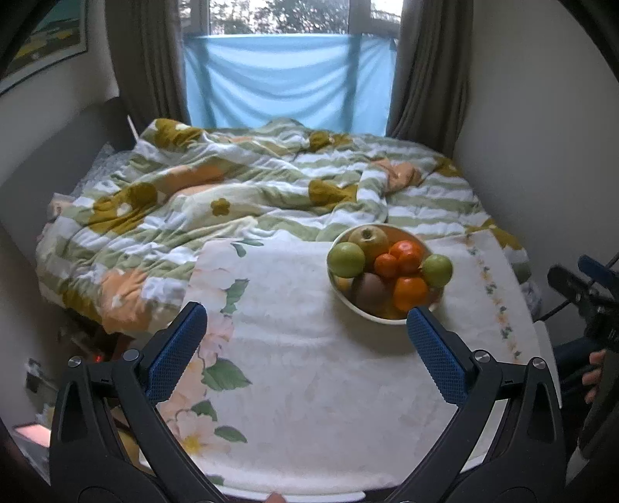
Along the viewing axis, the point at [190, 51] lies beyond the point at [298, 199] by twenty-one centimetres.
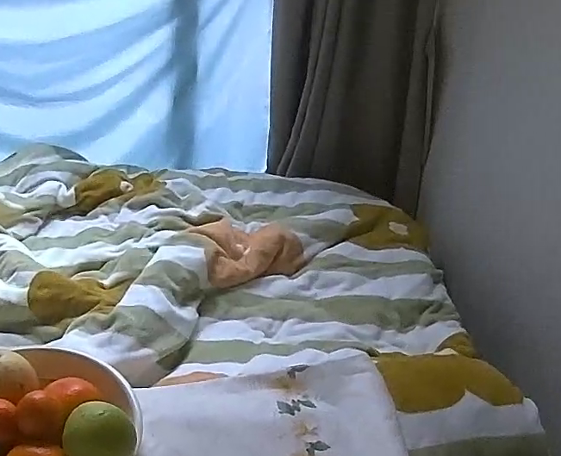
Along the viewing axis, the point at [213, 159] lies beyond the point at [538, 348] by seventy-six centimetres.
